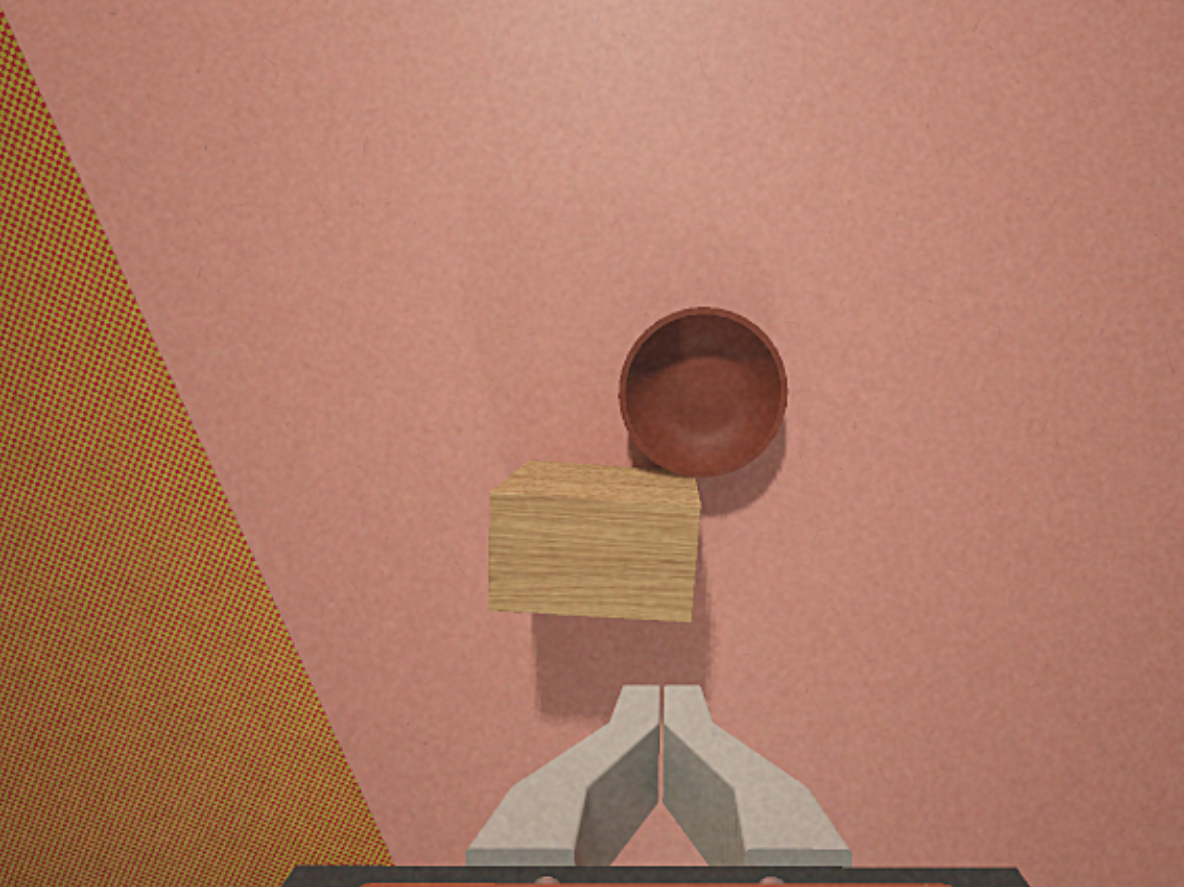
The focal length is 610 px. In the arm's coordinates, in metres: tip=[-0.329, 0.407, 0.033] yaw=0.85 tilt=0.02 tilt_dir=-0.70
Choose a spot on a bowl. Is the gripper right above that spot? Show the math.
Bowl: pixel (702, 391)
Spot straight below the gripper: (663, 585)
Error right in the image ≈ 0.017 m
Error up in the image ≈ 0.073 m
Image right, in the arm's axes = (cos(yaw), sin(yaw)) = (cos(0.85), sin(0.85)) = (0.660, 0.751)
Image up, in the arm's axes = (-sin(yaw), cos(yaw)) = (-0.751, 0.660)
Move = error right * image right + error up * image up = 0.017 * (0.660, 0.751) + 0.073 * (-0.751, 0.660) = (-0.044, 0.061) m
Goal = tip + move = (-0.329, 0.407) + (-0.044, 0.061) = (-0.373, 0.468) m
Distance to move = sqrt((-0.044)^2 + 0.061^2) = 0.075 m
Lined up (within 0.02 m)? 0.075 >= 0.02, so no
